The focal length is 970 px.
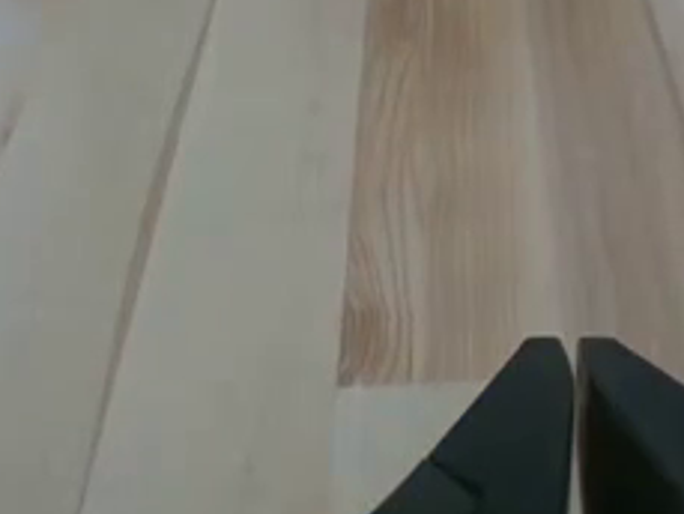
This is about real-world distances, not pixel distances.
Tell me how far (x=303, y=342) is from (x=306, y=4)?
0.118 metres

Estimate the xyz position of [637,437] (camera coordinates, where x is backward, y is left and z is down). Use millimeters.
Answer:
(-77, -24, 15)

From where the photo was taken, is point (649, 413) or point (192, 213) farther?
point (192, 213)

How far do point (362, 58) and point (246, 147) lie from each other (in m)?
0.042

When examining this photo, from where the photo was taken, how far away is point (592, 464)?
0.087 metres

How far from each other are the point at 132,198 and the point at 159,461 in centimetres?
7.1

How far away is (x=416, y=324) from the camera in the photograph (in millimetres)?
193

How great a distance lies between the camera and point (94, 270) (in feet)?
0.713

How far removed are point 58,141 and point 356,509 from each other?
0.424 ft

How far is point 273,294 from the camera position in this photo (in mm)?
205

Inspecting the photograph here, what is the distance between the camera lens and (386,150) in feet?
0.748

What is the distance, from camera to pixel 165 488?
179mm

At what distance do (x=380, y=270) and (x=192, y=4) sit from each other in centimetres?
11.9

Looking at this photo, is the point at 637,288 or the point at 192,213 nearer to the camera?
the point at 637,288

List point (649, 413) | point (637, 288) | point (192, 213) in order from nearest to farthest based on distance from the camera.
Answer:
point (649, 413) → point (637, 288) → point (192, 213)

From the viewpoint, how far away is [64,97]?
0.261 metres

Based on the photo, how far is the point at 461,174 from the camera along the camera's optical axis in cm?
21.9

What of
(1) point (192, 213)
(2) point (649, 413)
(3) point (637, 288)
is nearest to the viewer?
(2) point (649, 413)

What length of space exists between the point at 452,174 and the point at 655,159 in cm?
4.6

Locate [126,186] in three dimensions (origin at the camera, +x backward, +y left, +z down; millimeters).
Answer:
(-234, 49, -17)

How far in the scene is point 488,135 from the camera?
8.88 inches

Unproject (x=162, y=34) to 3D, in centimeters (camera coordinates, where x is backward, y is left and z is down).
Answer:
(-27.4, 4.8, -6.2)
